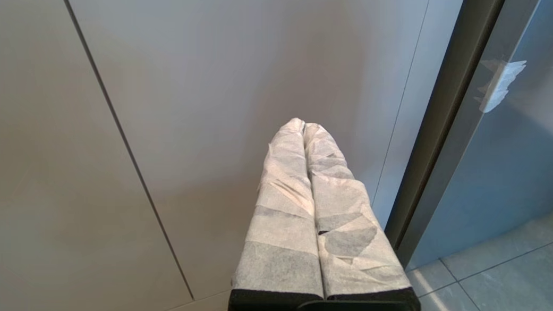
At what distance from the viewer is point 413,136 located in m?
0.717

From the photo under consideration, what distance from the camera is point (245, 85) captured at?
0.477 meters

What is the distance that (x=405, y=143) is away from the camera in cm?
72.2

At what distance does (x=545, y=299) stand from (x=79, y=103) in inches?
47.89

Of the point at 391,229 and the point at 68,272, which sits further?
the point at 391,229

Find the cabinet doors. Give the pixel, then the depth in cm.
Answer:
(198,90), 45.3 cm

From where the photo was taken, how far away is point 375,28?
49.5cm

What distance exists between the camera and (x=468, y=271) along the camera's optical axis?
1018 millimetres

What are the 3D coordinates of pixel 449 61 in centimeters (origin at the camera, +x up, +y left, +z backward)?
(16.8, -30.7, -61.9)

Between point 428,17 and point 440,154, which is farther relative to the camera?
point 440,154

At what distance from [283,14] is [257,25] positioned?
3.5 cm

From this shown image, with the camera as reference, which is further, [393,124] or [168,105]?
[393,124]

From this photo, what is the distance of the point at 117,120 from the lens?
0.443 metres

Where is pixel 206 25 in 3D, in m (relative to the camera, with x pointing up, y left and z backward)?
(0.151, 0.082, -0.401)

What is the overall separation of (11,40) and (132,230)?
1.153ft

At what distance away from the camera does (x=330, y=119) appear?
58.5 centimetres

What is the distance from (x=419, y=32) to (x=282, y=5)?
24.3 cm

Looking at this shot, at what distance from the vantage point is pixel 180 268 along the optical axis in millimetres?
727
